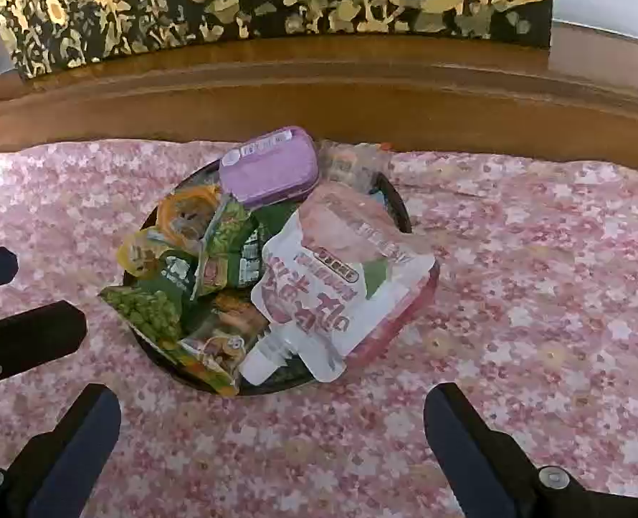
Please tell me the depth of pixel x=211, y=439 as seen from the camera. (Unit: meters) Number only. 0.202
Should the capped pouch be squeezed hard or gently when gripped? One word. Gently
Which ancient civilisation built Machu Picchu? Machu Picchu was built by the Inca civilisation in the 15th century.
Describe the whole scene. A round dark container piled with colourful packets sits on a cloth-covered surface. A wooden edge and a strip of black and gold material run along the back. Dark gripper parts reach in from the sides and bottom of the view.
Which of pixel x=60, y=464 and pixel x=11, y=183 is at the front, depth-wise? pixel x=60, y=464
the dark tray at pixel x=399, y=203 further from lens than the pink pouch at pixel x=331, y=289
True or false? True.
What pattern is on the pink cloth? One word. Floral
